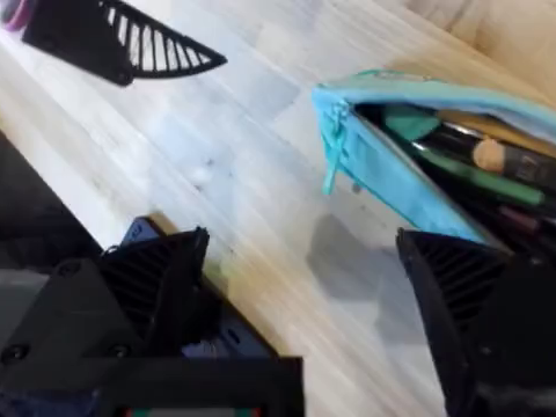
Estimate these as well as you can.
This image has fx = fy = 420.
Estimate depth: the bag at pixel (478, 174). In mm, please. Somewhere near 268 mm.
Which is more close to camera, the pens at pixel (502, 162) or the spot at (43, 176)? The pens at pixel (502, 162) is nearer.
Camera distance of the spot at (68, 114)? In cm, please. 49 cm from the camera.
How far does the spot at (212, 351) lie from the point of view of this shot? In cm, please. About 40 cm.
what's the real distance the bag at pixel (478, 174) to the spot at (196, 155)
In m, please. Roughly 0.25 m.
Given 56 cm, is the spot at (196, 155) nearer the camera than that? Yep
